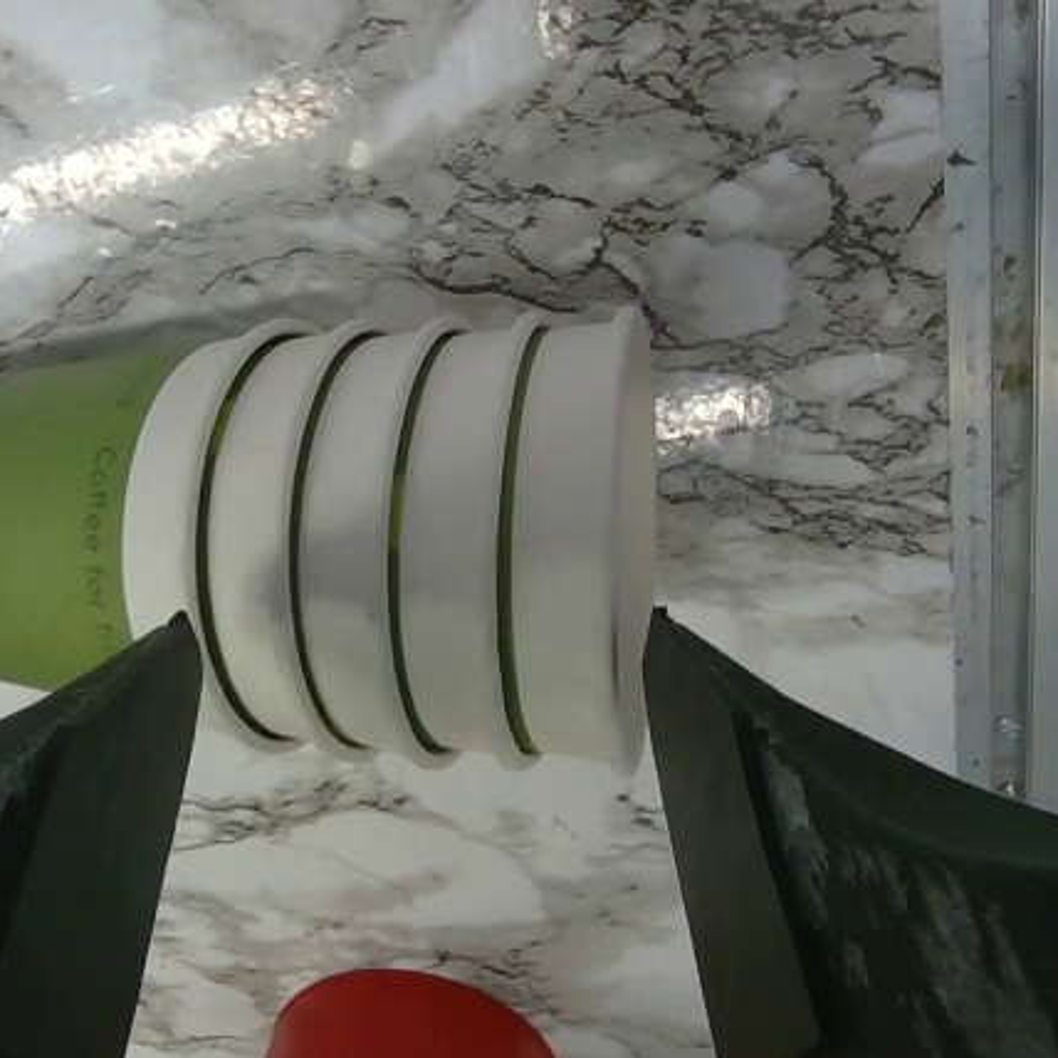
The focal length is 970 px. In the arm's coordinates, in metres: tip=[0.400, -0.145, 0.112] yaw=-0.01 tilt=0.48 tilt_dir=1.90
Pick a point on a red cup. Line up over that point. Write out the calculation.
Red cup: at (367, 1039)
Going straight down, the gripper lands at: (426, 631)
Gap right in the image ≈ -0.038 m
Gap up in the image ≈ -0.195 m
Image right, in the arm's axes = (cos(yaw), sin(yaw)) = (cos(-0.01), sin(-0.01)) = (1.000, -0.010)
Image up, in the arm's axes = (-sin(yaw), cos(yaw)) = (0.010, 1.000)
Move = gap right × image right + gap up × image up = -0.038 × (1.000, -0.010) + (-0.195) × (0.010, 1.000) = (-0.040, -0.195) m
New position = tip + move = (0.400, -0.145) + (-0.040, -0.195) = (0.360, -0.340) m
Distance to move = √((-0.040)² + (-0.195)²) = 0.199 m
Already lined up (within 0.02 m)? 0.199 ≥ 0.02, so no
